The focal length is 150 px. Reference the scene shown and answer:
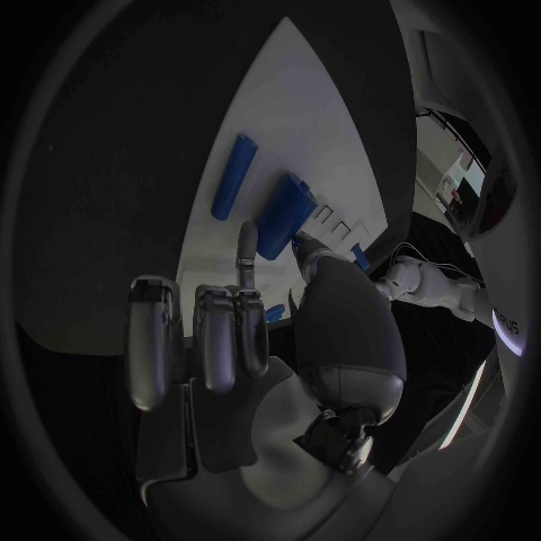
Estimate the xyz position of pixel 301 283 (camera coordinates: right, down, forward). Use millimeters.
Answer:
(71, 22, 301)

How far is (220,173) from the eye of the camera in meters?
0.097

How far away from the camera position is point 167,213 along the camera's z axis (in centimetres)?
10.4

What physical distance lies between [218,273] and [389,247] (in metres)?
0.591

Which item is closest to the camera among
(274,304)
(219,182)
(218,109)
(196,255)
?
(218,109)

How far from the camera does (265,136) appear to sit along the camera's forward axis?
0.091 m

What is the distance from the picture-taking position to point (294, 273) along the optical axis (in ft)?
0.849

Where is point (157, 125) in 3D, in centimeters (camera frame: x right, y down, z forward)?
(-6.6, -7.0, 6.1)

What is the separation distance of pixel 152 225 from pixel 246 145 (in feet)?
0.303

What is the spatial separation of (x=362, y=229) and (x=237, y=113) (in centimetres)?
25.3

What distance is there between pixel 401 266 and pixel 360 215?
27.2 centimetres

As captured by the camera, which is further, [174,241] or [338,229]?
[338,229]

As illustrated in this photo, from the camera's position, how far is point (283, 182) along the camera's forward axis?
0.113 meters

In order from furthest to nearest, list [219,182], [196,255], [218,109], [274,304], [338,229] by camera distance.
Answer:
1. [274,304]
2. [338,229]
3. [196,255]
4. [219,182]
5. [218,109]

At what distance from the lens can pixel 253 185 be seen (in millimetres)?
115

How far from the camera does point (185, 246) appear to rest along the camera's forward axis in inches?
5.15

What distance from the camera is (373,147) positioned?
0.408 ft

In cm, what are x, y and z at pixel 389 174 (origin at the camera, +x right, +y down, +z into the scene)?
(18.5, -11.5, 16.7)

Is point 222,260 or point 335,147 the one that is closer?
point 335,147

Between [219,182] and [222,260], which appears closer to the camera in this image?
[219,182]

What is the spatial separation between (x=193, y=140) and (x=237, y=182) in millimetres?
38

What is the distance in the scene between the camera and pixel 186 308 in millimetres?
198

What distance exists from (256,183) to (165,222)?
81 millimetres
